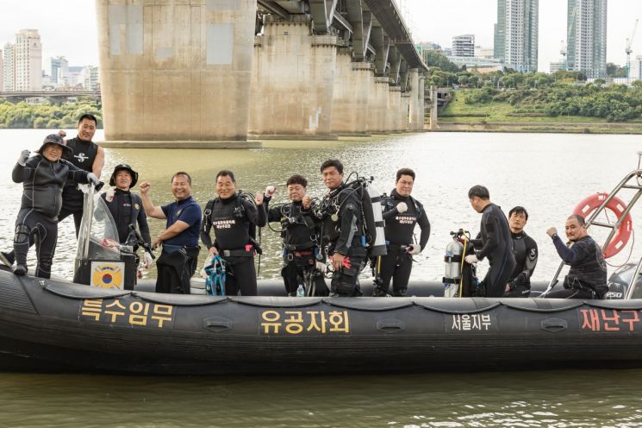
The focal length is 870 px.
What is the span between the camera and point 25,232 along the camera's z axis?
6.94m

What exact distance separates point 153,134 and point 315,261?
28465mm

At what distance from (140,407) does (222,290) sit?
4.47 feet

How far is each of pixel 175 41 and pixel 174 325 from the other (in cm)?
2961

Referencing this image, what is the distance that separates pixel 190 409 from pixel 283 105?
47.3 meters

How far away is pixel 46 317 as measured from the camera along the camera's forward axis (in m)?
6.49

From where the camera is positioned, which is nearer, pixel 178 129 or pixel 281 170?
pixel 281 170

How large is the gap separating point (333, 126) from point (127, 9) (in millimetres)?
36673

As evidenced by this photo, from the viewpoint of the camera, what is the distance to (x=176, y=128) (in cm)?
3488

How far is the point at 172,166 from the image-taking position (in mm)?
26156

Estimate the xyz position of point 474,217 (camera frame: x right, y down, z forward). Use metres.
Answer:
(2.96, 0.06, 16.83)

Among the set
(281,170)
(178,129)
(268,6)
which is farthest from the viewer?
(268,6)

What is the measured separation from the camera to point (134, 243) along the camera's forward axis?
7.29 m

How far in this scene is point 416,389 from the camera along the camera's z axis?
6836 millimetres

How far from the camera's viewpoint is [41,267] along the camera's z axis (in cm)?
708

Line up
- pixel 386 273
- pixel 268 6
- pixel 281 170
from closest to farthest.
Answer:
pixel 386 273
pixel 281 170
pixel 268 6

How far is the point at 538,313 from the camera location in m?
7.07

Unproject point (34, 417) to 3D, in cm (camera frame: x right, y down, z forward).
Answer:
(-196, 138, 596)

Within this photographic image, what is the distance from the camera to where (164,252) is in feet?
24.0

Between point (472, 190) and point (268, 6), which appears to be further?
point (268, 6)

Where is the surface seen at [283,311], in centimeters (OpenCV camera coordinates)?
(-29, 75, 669)

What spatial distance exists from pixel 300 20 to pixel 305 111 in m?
5.60

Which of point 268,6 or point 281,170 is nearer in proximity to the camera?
point 281,170
